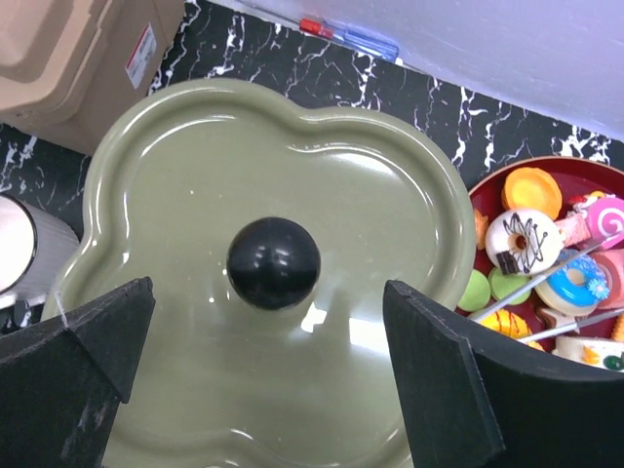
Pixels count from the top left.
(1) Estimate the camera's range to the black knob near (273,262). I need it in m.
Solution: The camera is 0.124 m from the black knob near (273,262).
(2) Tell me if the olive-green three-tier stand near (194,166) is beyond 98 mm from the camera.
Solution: yes
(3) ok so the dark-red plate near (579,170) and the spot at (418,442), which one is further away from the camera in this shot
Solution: I think the dark-red plate near (579,170).
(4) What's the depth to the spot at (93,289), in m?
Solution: Close to 0.180 m.
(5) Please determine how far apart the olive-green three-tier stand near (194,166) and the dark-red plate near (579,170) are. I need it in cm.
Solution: Somewhere around 45.7 cm.
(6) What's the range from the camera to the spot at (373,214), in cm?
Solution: It's roughly 20.1 cm from the lens.
